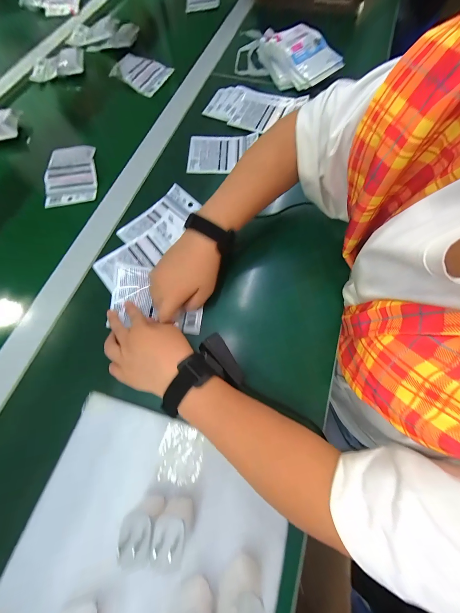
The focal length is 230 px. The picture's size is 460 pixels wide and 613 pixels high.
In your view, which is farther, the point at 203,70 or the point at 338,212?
the point at 203,70

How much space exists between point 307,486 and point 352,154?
0.35 meters

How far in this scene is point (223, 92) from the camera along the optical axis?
0.52 m

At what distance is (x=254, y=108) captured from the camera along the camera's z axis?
19.33 inches

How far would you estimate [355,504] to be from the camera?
184 mm

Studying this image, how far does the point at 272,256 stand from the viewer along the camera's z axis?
15.65 inches

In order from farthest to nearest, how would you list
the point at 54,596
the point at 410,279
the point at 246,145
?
the point at 246,145 → the point at 54,596 → the point at 410,279

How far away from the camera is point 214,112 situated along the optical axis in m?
0.50

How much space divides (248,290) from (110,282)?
230mm

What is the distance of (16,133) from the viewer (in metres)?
0.48

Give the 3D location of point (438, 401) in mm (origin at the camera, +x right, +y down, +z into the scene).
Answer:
(146, 67, 162)

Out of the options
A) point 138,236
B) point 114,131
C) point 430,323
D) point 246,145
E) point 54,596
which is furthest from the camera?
point 114,131

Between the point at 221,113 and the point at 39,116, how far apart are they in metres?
0.53

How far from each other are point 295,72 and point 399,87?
0.45m

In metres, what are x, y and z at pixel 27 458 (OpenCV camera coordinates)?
(-0.283, 0.212, 0.318)

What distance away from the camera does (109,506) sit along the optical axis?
0.871 feet

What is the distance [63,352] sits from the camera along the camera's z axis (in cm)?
37.0

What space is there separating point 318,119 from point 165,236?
10.19 inches

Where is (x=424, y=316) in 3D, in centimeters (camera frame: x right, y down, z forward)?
(15.5, 0.8, 18.4)

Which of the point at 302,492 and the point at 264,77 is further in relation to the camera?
the point at 264,77

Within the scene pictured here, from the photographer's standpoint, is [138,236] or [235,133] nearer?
[138,236]

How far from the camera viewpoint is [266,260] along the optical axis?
39.9 cm

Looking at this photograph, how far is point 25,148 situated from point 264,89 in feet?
1.81
